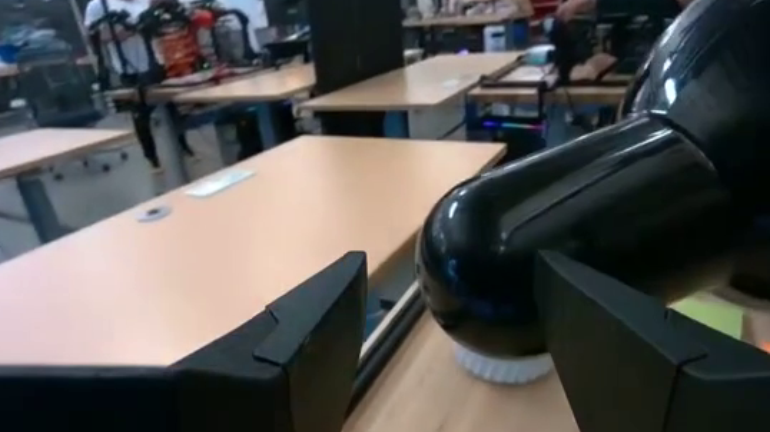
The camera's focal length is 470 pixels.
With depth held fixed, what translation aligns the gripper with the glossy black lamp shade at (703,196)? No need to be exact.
Roughly 61 millimetres to the right and 15 millimetres up.
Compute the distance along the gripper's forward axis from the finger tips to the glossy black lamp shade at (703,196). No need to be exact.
Roughly 10 millimetres ahead of the tips.
